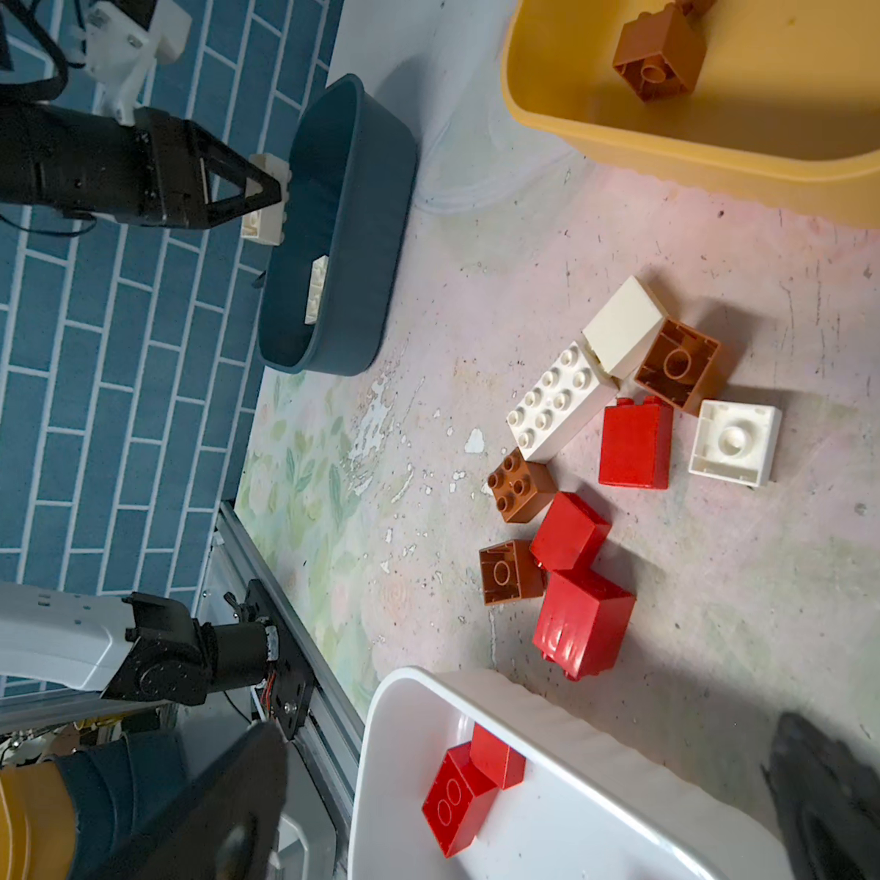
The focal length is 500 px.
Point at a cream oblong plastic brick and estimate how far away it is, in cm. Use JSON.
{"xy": [573, 389], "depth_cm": 27.4}
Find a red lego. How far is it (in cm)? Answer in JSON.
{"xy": [636, 438], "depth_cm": 24.6}
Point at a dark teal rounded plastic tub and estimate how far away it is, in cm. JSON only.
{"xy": [353, 160], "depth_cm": 40.2}
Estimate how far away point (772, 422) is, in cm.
20.3
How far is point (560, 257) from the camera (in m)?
0.318
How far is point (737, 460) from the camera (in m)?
0.218
